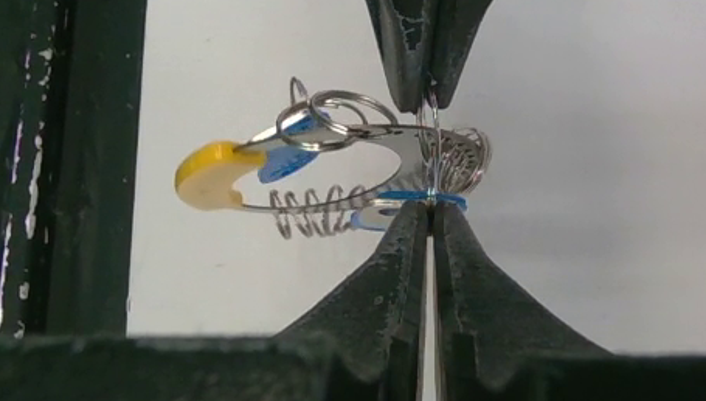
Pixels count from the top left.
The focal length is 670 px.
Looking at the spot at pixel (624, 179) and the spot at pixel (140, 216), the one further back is the spot at pixel (624, 179).
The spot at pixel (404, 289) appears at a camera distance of 9.6 cm.
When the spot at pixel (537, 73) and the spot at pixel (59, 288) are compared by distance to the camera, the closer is the spot at pixel (59, 288).
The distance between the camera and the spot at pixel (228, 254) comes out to 34.0 cm.
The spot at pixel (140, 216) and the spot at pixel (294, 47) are 12.1 cm apart.
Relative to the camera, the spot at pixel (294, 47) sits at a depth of 37.4 cm.
